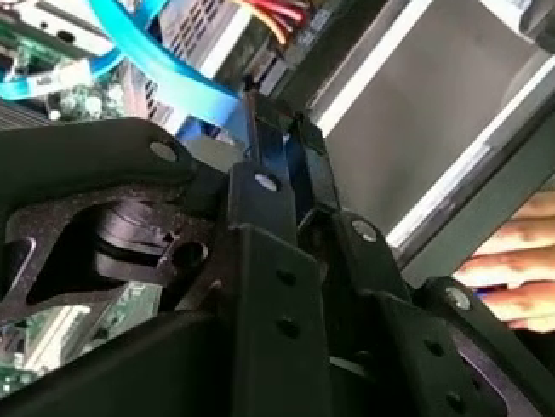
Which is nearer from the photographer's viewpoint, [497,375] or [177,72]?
[497,375]

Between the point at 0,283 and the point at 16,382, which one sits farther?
the point at 16,382

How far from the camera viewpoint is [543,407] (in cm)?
10.7

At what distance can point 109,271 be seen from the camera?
0.108m

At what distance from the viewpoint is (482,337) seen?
11.6cm

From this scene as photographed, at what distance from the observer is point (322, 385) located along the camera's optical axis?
7.9cm

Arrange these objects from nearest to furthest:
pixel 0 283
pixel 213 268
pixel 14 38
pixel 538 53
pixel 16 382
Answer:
pixel 0 283, pixel 213 268, pixel 538 53, pixel 14 38, pixel 16 382

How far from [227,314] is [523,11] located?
146 millimetres

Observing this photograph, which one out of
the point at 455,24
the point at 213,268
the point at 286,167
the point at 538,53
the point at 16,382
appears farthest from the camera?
the point at 16,382

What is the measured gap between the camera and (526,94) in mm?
198

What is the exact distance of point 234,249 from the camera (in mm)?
97

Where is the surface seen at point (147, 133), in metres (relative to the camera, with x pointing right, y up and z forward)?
(-0.022, 0.013, 0.113)

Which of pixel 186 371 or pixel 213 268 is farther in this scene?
pixel 213 268

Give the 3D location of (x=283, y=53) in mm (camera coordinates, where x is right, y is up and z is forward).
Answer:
(1, 43, 185)

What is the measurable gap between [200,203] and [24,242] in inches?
1.31

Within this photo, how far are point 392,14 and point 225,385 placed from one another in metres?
0.143

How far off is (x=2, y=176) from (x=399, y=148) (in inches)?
8.10

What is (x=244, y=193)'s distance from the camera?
4.51 inches

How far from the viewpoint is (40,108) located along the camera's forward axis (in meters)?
0.324

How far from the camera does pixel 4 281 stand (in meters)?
0.073

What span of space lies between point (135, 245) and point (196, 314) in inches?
0.95

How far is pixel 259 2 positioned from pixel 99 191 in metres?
0.094

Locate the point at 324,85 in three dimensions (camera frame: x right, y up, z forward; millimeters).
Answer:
(13, 36, 198)
